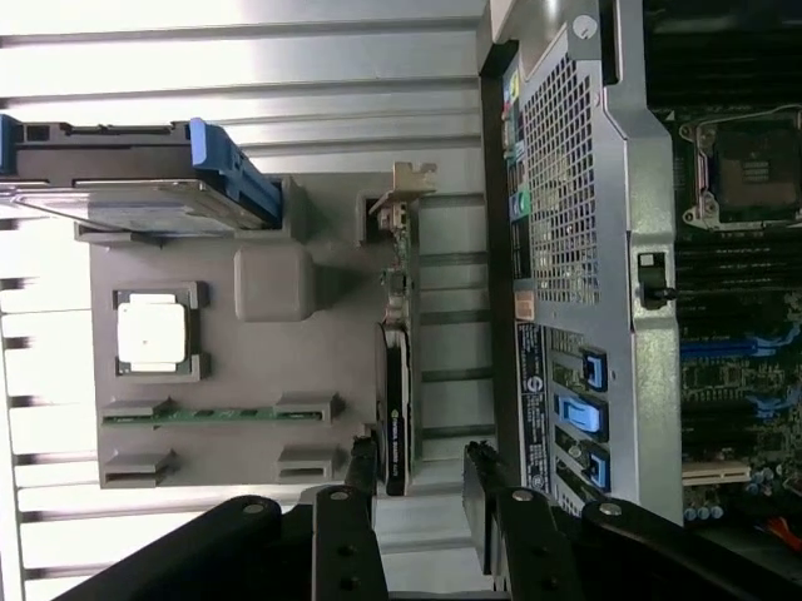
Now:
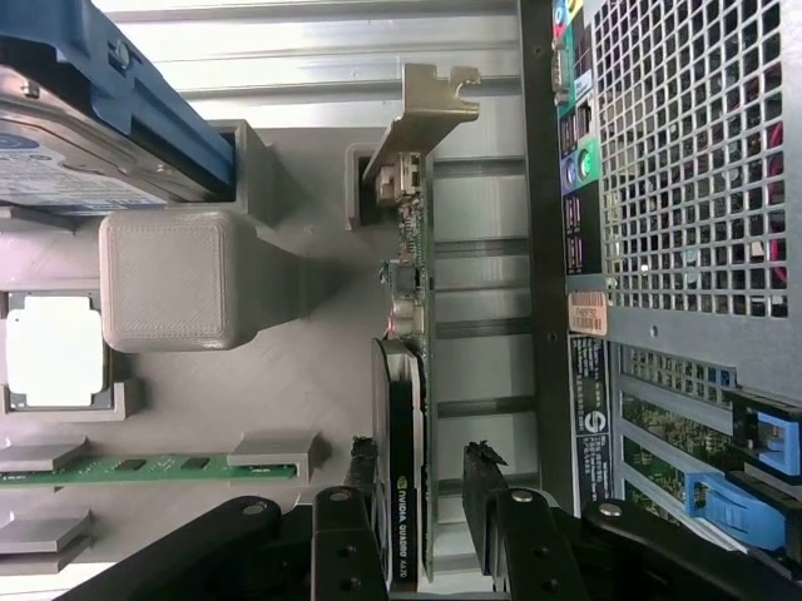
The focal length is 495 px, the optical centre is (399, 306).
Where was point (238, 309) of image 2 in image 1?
[306, 299]
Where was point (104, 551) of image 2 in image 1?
[181, 477]
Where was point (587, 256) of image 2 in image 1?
[524, 266]
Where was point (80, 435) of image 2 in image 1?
[166, 393]
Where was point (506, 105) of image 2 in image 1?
[473, 154]
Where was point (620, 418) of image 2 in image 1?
[551, 380]
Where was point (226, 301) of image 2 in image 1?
[300, 295]
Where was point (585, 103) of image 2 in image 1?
[521, 161]
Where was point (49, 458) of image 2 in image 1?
[149, 407]
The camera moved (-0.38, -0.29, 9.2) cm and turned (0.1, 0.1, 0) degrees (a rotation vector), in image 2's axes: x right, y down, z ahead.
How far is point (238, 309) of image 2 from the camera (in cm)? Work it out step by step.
Same point in image 1: (306, 299)
Lens distortion: small
Corrected for the turn = (306, 299) rotated by (-0.1, -0.1, 0) degrees = (305, 300)
Parallax in x = 305 - 238 = 67 px
Pixels from centre = 305 - 399 = -94 px
Depth = (focal length * move right - pixels from centre * move ahead) / parallax = (495 * (-0.38) - (-94) * 9.2) / 67 = (-188.1 - (-864.8)) / 67 = 676.7 / 67 = 10.1 cm
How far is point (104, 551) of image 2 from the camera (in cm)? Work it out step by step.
Same point in image 1: (181, 477)
Lens distortion: small
Corrected for the turn = (181, 477) rotated by (-0.1, -0.1, 0) degrees = (180, 478)
Parallax in x = 180 - 104 = 76 px
Pixels from centre = 180 - 399 = -219 px
Depth = (focal length * move right - pixels from centre * move ahead) / parallax = (495 * (-0.38) - (-219) * 9.2) / 76 = (-188.1 - (-2014.8)) / 76 = 1826.7 / 76 = 24.0 cm
